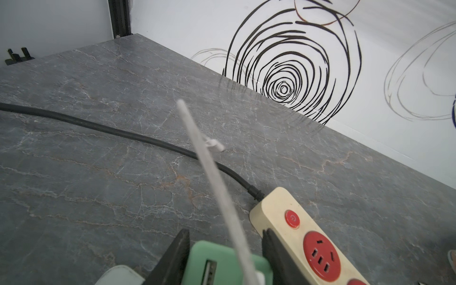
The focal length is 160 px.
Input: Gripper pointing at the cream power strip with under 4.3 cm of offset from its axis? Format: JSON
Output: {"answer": false}
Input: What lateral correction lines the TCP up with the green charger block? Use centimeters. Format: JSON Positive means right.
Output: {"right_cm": -1}
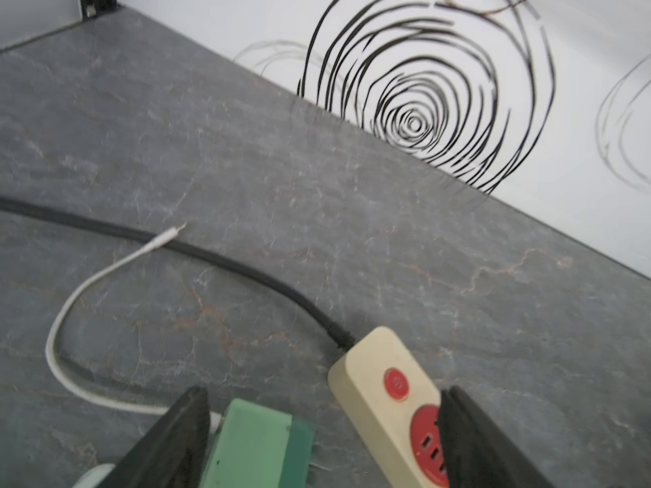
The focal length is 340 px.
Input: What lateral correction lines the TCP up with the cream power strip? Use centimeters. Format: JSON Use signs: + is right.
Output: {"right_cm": 3}
